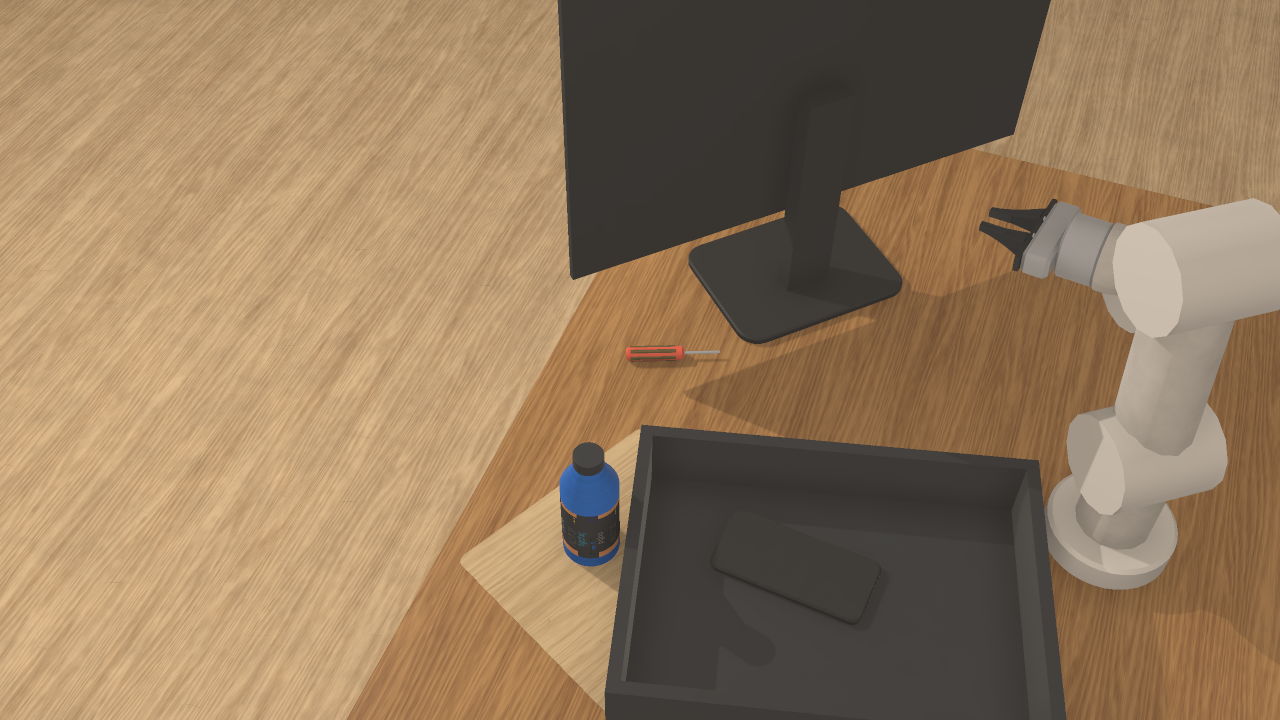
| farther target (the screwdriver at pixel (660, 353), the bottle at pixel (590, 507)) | screwdriver |
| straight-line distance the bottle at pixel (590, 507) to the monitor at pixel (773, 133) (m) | 0.45 |
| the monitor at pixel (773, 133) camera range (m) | 1.43 |
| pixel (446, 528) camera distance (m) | 2.32 |
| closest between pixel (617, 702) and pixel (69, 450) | pixel (617, 702) |
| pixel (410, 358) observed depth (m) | 2.58 |
